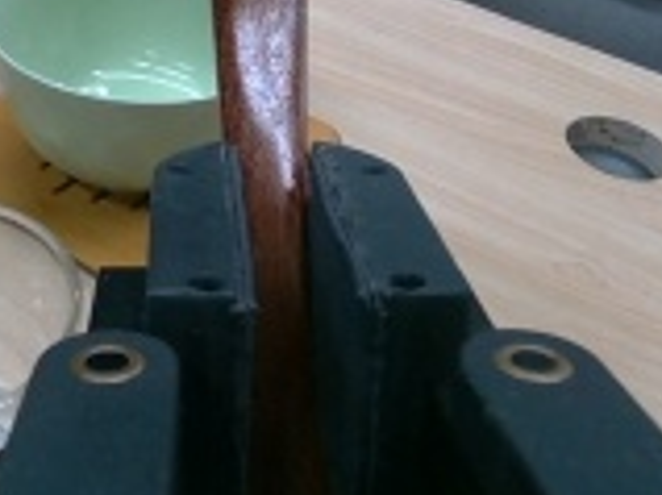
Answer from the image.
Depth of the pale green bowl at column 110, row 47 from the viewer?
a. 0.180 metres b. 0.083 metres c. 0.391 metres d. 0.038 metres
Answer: c.
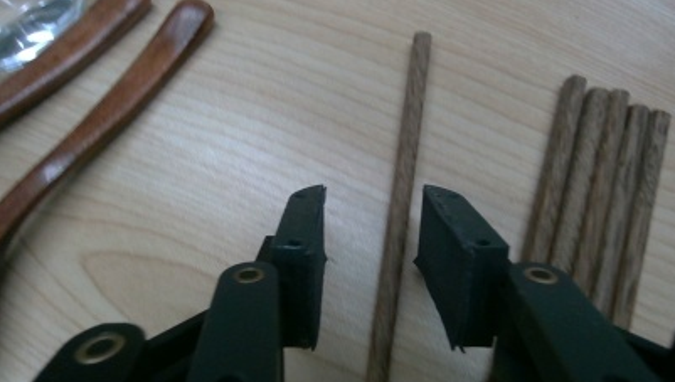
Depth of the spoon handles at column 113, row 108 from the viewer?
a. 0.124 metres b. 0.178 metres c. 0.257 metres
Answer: a.
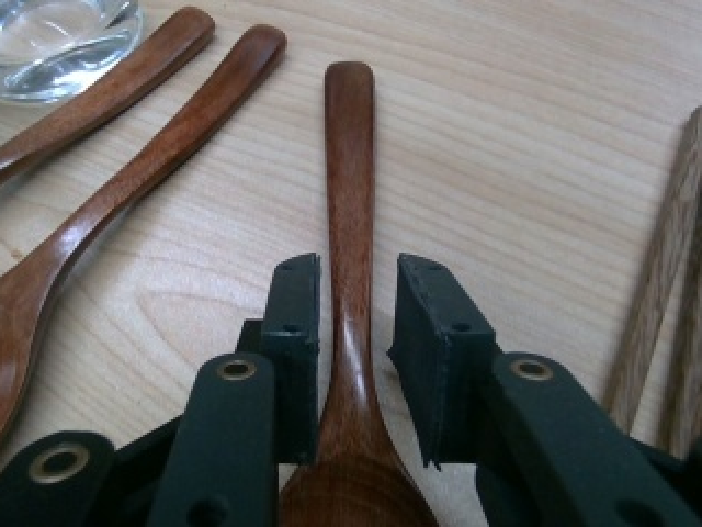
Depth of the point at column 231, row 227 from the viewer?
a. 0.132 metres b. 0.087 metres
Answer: a.
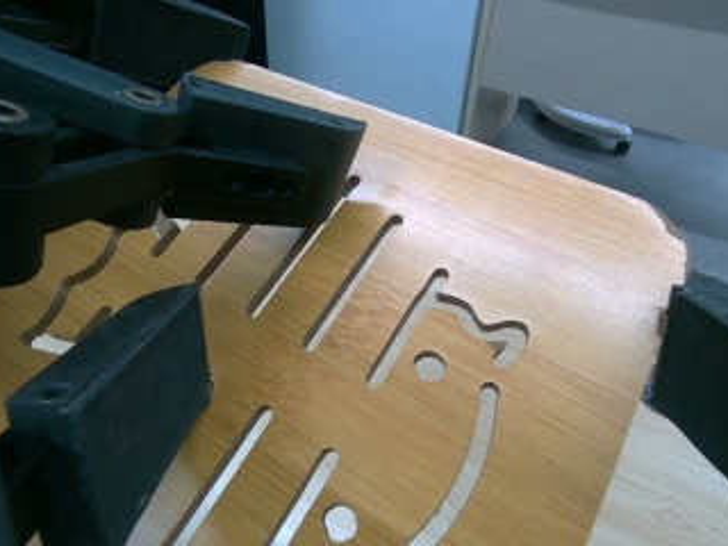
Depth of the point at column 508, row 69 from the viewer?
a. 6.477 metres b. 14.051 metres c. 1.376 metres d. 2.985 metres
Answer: c.
